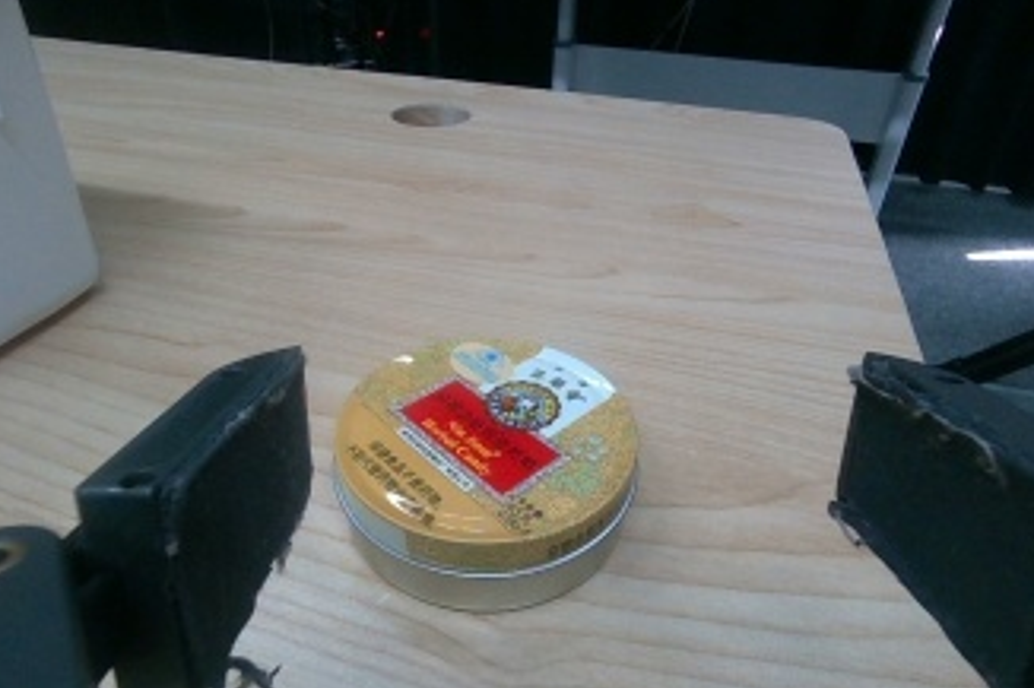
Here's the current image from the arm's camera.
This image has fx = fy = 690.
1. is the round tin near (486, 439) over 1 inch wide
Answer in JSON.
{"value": true}
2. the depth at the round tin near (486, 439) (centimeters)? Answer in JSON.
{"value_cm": 16}
